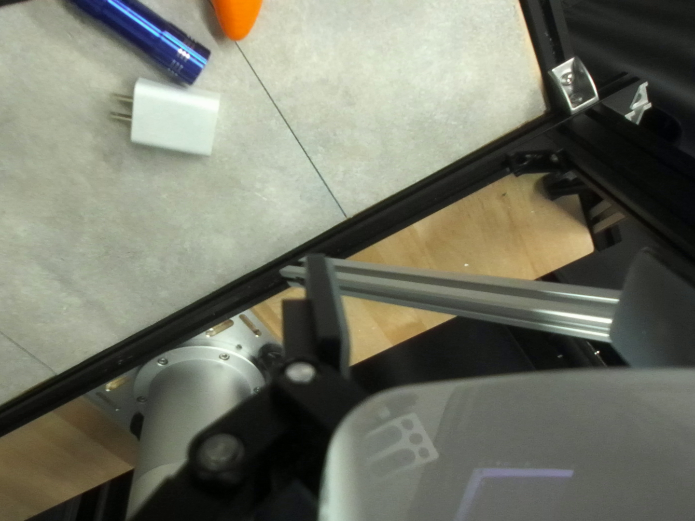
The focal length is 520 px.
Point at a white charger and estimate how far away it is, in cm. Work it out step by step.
Location: (174, 111)
Endpoints: (158, 147), (169, 86)
Span in the image = √((169 - 158)² + (147 - 86)²) = 62 px
Real span ≈ 3.8 cm
Depth = focal length · real span / span in the image = 520 · 3.8 / 62 = 31.9 cm
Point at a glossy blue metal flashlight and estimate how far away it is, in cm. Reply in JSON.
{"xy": [165, 49], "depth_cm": 30.7}
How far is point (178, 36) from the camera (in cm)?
30.7
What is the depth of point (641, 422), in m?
0.074
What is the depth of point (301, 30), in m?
0.325
